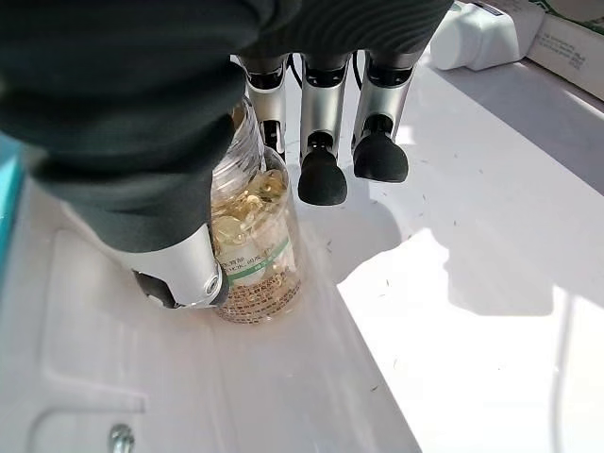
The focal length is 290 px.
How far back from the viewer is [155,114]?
0.044m

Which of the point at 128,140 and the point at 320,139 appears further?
the point at 320,139

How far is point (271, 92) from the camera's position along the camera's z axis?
10.7 cm

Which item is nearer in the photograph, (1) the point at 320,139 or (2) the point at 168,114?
(2) the point at 168,114

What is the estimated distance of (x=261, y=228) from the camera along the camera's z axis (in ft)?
0.339

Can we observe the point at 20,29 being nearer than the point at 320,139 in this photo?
Yes

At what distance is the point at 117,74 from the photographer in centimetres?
3.9

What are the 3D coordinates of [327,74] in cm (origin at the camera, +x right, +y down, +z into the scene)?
(1.0, -5.4, 10.1)

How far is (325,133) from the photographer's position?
0.400ft

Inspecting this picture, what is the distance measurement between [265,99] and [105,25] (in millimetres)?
80

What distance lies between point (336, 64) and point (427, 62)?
7.31 inches

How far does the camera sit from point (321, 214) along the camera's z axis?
17.1 centimetres

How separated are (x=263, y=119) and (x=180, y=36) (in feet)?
0.267

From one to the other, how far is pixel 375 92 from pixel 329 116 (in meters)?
0.019

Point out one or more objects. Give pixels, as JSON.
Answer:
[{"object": "open drawer", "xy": [492, 255]}]

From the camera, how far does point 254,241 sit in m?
0.104

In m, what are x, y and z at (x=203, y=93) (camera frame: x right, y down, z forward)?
(-0.015, -0.022, 0.047)

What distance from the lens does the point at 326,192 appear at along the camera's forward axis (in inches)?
4.69
